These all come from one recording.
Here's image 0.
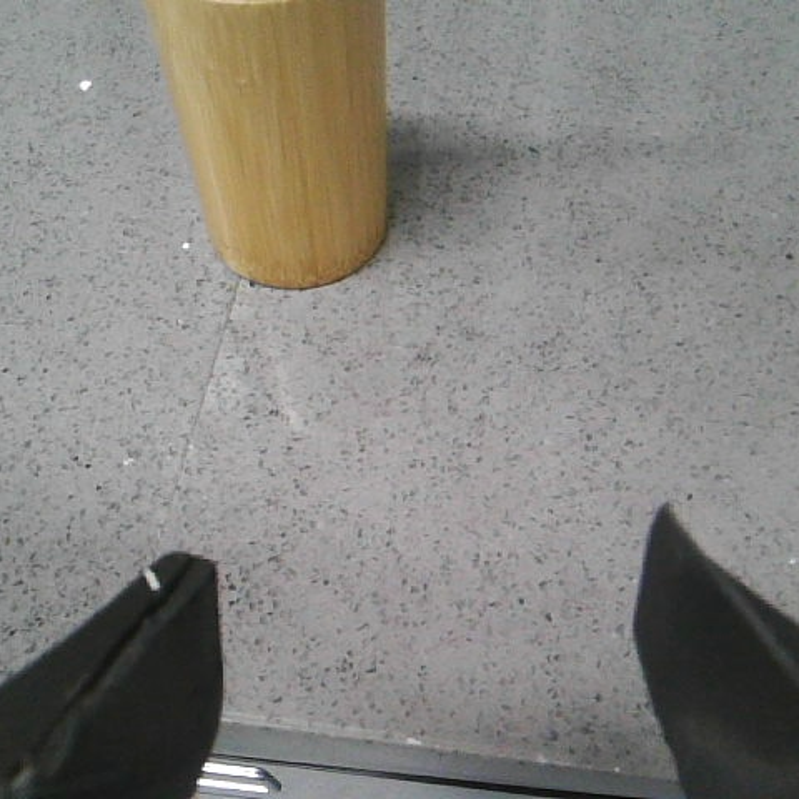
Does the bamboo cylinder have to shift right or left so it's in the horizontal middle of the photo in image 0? right
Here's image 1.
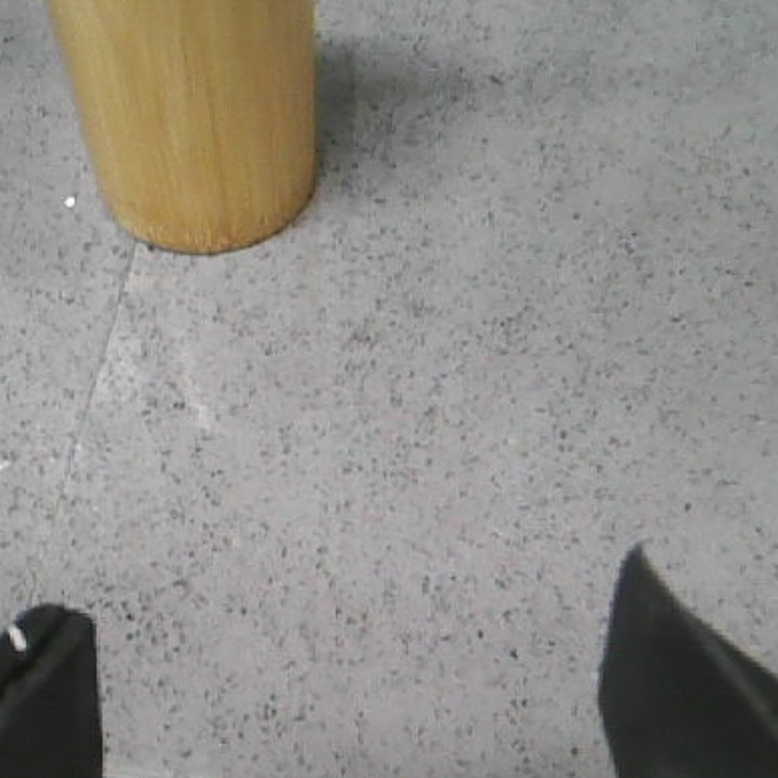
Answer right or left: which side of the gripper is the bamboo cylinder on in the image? left
